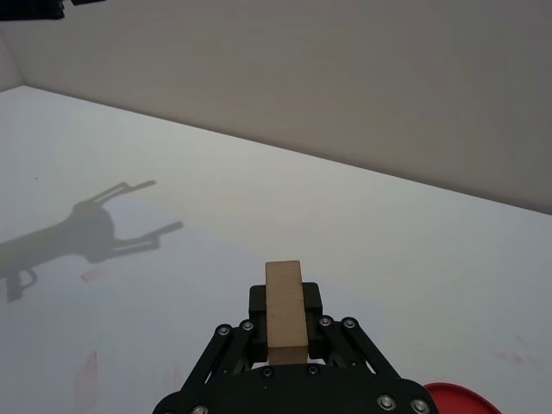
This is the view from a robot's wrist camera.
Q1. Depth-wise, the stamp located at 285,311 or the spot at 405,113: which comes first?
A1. The stamp located at 285,311

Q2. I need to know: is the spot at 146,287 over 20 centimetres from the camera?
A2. Yep

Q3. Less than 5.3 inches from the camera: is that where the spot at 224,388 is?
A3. Yep

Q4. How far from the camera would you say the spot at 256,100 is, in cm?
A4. 43 centimetres

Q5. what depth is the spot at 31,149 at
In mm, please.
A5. 451 millimetres

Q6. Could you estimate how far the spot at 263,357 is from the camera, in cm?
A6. 14 centimetres

